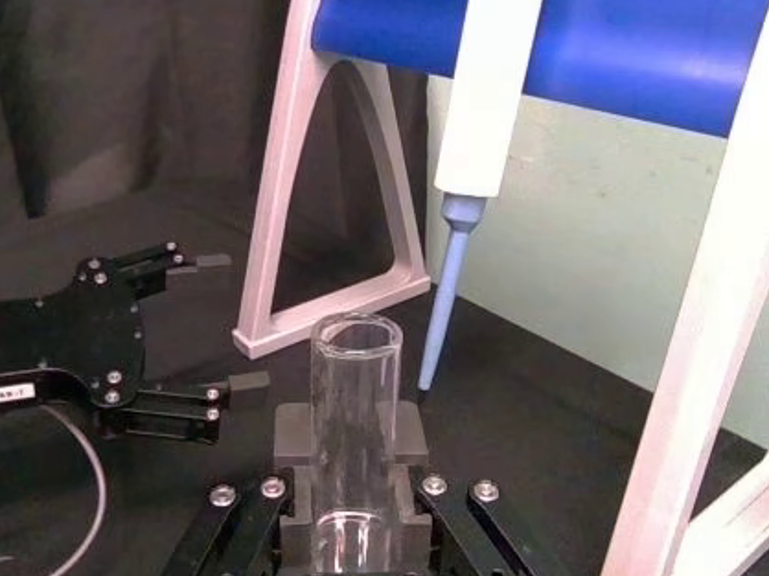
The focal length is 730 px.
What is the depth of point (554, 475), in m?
0.40
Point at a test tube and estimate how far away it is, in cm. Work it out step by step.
Pixel: (348, 549)
Edges: (315, 443), (394, 443)
Span in the image = 394 − 315 = 79 px
Physical span ≈ 1.6 cm
Distance from the camera = focal length × physical span / span in the image = 730 × 1.6 / 79 = 14.8 cm
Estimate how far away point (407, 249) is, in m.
0.57
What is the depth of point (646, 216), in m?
0.74
